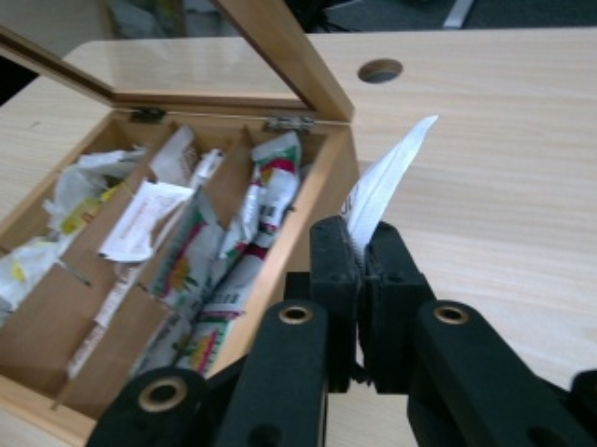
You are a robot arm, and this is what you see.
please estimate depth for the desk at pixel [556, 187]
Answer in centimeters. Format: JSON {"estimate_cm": 29.8}
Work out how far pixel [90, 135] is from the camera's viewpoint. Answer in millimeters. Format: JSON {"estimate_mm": 357}
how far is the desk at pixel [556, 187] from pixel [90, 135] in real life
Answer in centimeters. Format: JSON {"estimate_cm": 38.4}
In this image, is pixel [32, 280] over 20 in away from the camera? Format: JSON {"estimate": false}
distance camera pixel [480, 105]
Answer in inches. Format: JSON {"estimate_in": 14.7}
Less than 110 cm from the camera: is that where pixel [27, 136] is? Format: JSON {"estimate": true}
